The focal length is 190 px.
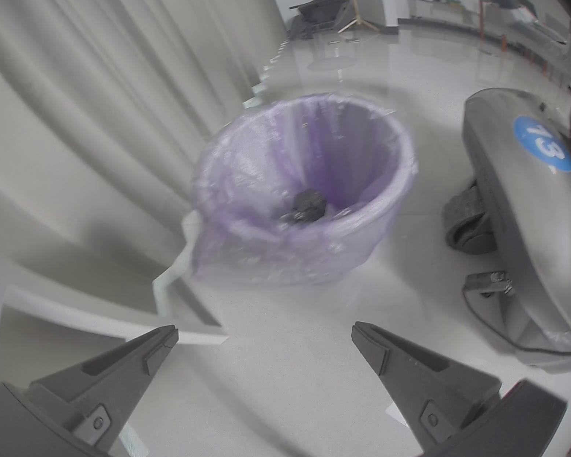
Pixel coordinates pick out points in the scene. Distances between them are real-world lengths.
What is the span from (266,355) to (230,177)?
30.2 cm

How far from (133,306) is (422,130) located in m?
0.895

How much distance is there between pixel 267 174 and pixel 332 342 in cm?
28.8

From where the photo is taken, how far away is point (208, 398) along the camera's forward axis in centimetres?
26.7

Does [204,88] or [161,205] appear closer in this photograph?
[161,205]

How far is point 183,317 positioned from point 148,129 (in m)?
0.434

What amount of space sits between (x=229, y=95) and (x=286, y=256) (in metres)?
0.807

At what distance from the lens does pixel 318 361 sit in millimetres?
278

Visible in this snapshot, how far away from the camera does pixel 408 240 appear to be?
1.140 feet

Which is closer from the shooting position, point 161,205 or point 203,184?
point 203,184

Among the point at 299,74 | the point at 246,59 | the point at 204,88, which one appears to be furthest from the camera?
the point at 299,74

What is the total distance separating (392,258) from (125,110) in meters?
0.591

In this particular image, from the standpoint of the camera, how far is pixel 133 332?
16.3 cm

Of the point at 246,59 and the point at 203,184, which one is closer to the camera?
the point at 203,184

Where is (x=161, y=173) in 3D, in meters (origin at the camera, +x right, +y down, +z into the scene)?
(-0.289, -0.132, 0.380)

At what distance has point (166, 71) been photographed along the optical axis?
14.24 inches

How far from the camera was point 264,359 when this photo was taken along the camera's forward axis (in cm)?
29.5

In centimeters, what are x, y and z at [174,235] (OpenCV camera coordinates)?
(-26.1, 1.5, 40.0)

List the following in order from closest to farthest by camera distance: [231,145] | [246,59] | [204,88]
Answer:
[231,145]
[204,88]
[246,59]

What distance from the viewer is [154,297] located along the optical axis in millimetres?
411

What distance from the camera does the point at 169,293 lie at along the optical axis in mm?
430

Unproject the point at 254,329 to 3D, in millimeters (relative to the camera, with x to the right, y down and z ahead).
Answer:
(-56, 192, 331)

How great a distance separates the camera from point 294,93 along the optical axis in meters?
0.829
